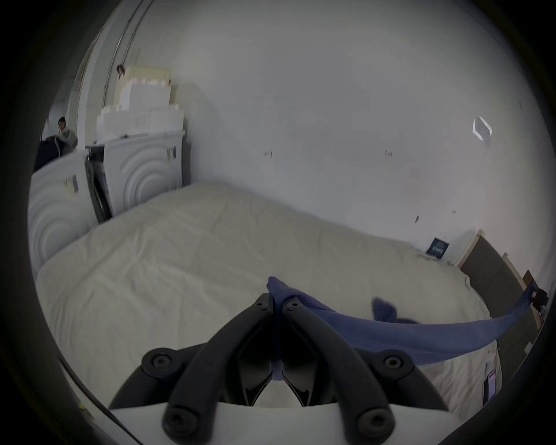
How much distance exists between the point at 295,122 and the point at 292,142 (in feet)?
0.374

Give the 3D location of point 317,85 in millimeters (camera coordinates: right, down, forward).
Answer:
(205, -728, 653)

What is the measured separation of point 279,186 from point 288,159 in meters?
0.172

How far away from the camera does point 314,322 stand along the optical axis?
7.2 cm

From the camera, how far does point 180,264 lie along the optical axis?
42.5 centimetres

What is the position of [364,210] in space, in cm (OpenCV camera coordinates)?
(50.0, -7.1, 86.9)

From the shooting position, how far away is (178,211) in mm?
653

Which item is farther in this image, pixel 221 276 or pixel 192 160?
pixel 192 160

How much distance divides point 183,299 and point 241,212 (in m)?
0.497

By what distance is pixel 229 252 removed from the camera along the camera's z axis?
518mm

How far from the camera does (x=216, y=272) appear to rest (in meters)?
0.437

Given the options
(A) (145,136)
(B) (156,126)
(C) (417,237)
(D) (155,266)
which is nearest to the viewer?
(D) (155,266)

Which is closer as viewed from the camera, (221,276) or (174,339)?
(174,339)

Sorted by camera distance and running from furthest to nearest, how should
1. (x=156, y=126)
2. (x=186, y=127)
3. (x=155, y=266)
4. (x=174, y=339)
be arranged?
(x=186, y=127)
(x=156, y=126)
(x=155, y=266)
(x=174, y=339)

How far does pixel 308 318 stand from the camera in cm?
7.6

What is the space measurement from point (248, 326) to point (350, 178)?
35.76 inches

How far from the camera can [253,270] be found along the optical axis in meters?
0.479

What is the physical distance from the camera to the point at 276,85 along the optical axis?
28.03 inches

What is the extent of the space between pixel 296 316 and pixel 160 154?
3.625ft

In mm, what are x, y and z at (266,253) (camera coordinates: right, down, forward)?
(-41, 105, 555)

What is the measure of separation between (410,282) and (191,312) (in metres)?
0.804

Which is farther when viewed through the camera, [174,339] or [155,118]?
[155,118]

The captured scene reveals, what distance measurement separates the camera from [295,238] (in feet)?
2.218
